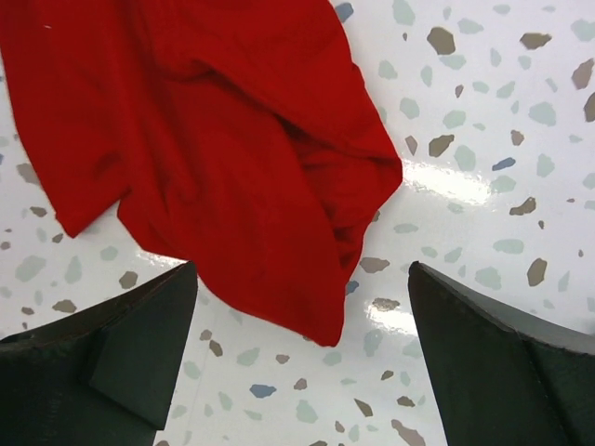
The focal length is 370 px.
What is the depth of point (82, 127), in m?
0.260
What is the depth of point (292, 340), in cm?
27.3
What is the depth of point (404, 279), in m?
0.264
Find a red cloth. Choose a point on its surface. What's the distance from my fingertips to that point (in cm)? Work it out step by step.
Where the fingertips would meet: pixel (301, 272), depth ≈ 14.9 cm
Red cloth: pixel (221, 116), depth ≈ 24.7 cm
Forward = object depth - fingertip depth = 24.7 - 14.9 = 9.8 cm
Right of the fingertips ≈ -5.5 cm
Down from the fingertips ≈ -9.4 cm
Distance = √(forward² + right² + down²) = √(9.8² + (-5.5)² + (-9.4)²) = 14.7 cm
